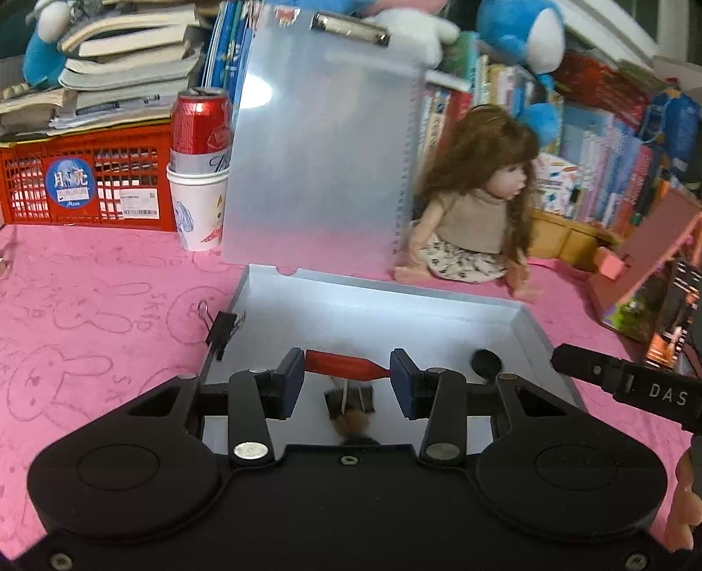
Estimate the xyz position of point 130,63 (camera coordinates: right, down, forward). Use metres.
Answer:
(-0.257, -0.251, 0.258)

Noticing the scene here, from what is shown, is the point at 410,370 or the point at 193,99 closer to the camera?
the point at 410,370

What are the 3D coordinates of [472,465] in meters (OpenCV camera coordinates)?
(0.025, 0.038, 0.055)

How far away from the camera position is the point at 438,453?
58mm

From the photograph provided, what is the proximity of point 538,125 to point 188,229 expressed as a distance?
515 millimetres

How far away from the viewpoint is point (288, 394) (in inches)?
3.95

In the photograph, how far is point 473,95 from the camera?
40.7 centimetres

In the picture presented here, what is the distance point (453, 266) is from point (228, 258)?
28.6 cm

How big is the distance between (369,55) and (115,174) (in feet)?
1.17

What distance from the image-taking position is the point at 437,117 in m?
0.40

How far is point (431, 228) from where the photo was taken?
1.334 ft

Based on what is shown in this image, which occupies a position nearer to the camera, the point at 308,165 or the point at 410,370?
the point at 410,370

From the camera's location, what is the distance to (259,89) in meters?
0.32

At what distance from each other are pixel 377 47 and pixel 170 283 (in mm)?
368

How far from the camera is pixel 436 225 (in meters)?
0.41

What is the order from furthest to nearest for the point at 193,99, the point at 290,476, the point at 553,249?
the point at 553,249, the point at 193,99, the point at 290,476

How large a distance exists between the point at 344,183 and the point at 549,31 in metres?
0.45

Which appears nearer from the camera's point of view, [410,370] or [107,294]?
[410,370]

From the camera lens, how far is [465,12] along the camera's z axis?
40.7cm

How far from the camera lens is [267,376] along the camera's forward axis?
99mm

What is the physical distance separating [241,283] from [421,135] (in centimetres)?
29.3

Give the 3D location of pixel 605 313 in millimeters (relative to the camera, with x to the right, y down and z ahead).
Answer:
(389, 56, 381)

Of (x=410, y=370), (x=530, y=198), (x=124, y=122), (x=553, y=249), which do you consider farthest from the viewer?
(x=553, y=249)
